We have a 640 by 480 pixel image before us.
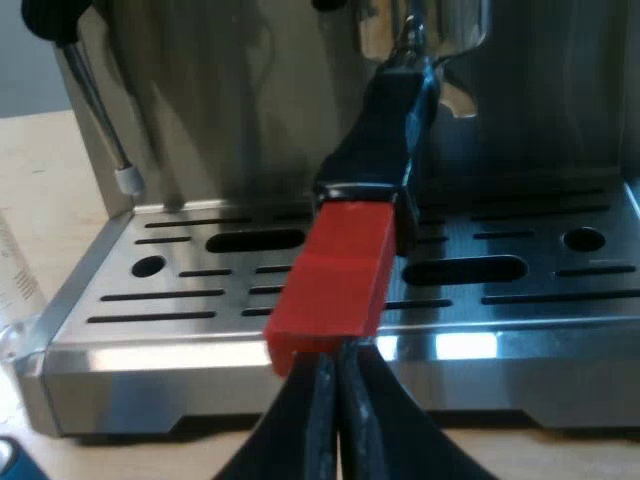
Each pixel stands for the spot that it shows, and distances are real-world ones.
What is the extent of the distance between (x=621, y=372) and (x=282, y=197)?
203 mm

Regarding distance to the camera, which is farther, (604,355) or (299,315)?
(604,355)

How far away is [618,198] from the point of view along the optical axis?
1.012ft

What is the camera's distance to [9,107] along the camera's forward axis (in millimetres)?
855

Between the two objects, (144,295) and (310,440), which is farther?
(144,295)

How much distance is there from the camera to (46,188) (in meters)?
0.56

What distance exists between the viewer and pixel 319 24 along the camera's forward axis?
0.30 meters

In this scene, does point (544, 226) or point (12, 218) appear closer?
point (544, 226)

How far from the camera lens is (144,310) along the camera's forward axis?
0.990 ft

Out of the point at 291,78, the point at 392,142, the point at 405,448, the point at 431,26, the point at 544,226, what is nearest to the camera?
the point at 405,448

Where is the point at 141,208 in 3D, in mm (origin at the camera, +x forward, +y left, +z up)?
(381, 116, 26)

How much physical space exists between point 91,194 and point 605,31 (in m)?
0.42

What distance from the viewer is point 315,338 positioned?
4.99 inches

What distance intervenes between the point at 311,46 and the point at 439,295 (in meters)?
0.14

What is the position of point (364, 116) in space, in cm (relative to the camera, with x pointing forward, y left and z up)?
(19.2, -1.1, 4.2)

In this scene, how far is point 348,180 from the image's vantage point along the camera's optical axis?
0.16 meters

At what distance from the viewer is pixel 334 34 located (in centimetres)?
30.5

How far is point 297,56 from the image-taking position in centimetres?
31.4

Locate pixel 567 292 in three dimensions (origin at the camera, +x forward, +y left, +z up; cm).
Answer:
(26.2, -10.2, -1.8)

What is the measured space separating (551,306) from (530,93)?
116 millimetres

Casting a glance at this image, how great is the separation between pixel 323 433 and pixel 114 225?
319mm

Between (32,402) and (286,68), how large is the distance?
0.680 feet

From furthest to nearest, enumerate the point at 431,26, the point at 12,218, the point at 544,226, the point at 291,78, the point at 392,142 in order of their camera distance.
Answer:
the point at 12,218, the point at 291,78, the point at 544,226, the point at 431,26, the point at 392,142
